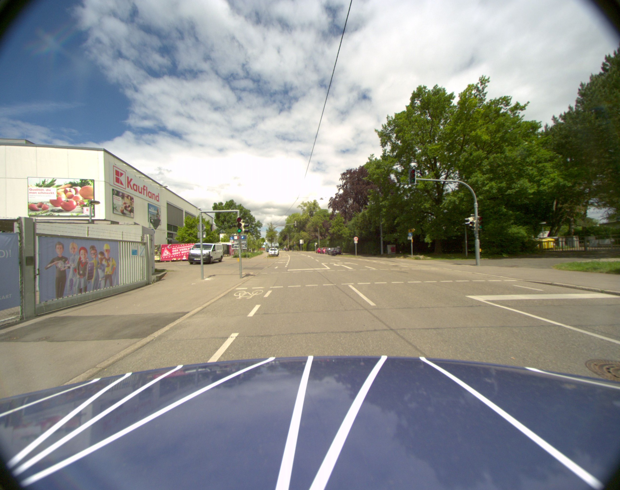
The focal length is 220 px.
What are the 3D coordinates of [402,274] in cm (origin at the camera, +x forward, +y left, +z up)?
(1254, -527, -153)

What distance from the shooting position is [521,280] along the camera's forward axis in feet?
31.3

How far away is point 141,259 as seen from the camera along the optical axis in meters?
9.92

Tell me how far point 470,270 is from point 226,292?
1391 cm

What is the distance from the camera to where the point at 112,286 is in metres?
7.92

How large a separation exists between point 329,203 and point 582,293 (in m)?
49.1

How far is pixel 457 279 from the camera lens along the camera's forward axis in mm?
10407

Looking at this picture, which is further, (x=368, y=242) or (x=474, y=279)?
(x=368, y=242)

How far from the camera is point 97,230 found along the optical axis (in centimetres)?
1012

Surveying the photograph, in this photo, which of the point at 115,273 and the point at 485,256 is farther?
the point at 485,256

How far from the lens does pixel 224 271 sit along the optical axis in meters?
14.9

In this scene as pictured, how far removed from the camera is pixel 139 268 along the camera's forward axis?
31.8 feet

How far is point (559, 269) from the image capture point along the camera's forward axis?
11.1 metres

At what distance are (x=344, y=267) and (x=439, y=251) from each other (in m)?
16.4

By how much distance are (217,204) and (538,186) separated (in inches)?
2767

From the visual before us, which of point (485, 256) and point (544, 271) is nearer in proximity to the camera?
point (544, 271)

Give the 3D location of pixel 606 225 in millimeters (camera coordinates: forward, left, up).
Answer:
(50924, -69133, 5028)

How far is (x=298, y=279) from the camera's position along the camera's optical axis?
11385mm

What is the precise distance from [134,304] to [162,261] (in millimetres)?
20164

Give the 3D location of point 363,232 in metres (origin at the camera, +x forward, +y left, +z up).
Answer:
(32.52, -7.80, 2.27)

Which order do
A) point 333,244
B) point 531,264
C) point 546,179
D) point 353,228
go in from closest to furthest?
point 531,264 < point 546,179 < point 353,228 < point 333,244

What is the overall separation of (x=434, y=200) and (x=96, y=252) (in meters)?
30.0

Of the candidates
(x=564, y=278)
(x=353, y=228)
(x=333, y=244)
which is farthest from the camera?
(x=333, y=244)
